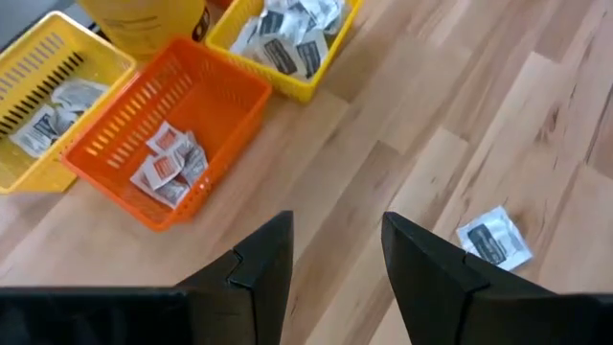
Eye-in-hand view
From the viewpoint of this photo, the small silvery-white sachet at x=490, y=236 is 28.5 cm away.
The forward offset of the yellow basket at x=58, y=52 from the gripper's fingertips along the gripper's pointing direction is 24.1 cm.
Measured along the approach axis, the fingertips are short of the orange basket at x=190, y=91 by 24.5 cm.
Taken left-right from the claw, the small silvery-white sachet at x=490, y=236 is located 15.8 cm right.
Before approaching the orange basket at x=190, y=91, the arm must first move 13.8 cm left and 2.7 cm up.
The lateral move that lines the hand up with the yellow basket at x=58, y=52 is 26.6 cm left.
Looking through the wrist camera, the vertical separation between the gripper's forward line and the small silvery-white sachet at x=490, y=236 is 9.5 cm down.
